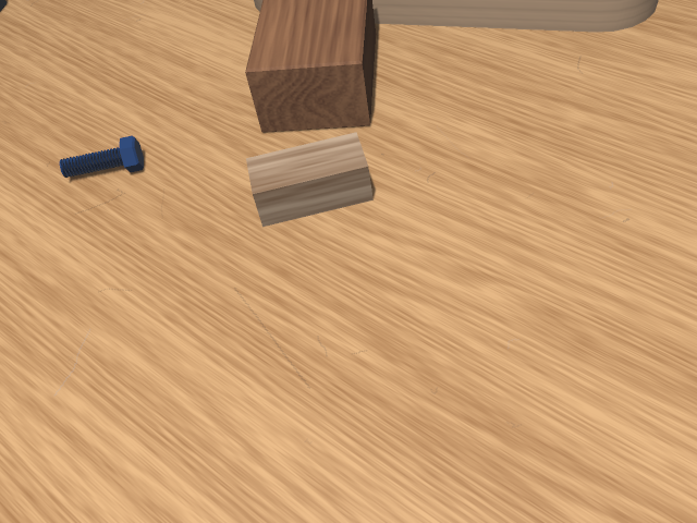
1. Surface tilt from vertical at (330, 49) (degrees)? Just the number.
90
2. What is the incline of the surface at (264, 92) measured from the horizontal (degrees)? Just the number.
90
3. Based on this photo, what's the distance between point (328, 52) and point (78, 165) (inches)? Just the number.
4
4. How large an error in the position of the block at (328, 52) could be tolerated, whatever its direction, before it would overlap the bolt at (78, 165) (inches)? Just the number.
2
